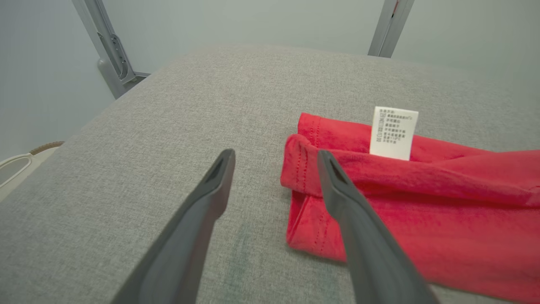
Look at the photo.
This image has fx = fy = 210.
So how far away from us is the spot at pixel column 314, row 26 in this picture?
~63.8 cm
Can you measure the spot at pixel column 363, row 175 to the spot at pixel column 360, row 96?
~14.5 cm
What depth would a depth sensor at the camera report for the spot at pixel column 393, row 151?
~13.6 cm
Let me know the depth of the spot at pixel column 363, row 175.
~13.5 cm
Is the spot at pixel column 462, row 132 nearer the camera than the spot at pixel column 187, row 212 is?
No
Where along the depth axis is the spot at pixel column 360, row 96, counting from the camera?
~24.7 cm
